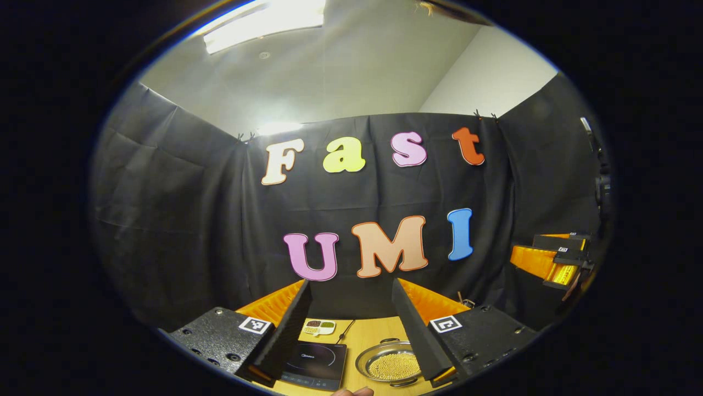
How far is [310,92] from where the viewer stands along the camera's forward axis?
1850 mm

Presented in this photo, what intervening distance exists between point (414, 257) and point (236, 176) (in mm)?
1175

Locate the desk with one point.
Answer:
[368,335]

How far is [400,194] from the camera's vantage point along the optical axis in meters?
0.804

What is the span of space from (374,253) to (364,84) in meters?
2.151

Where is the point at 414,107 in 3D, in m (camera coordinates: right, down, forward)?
(0.906, -1.555, 2.121)

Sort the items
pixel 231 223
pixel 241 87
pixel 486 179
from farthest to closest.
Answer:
pixel 241 87 > pixel 231 223 > pixel 486 179

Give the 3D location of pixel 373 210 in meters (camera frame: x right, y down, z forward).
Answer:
(0.097, 0.051, 0.801)

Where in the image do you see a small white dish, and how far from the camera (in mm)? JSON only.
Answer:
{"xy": [320, 327], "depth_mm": 671}

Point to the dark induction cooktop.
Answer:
[316,359]

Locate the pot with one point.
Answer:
(390,366)

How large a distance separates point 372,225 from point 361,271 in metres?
0.252

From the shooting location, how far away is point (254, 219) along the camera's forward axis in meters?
0.911

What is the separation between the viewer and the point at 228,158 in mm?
899

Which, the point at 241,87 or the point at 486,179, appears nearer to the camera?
the point at 486,179

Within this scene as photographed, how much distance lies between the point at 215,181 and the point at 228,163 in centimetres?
18.5

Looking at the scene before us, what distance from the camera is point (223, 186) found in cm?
84.6

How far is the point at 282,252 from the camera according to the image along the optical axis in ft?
2.758

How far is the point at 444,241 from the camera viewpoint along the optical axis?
73.2 centimetres

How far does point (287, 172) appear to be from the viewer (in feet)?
3.090

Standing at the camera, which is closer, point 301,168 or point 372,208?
point 372,208
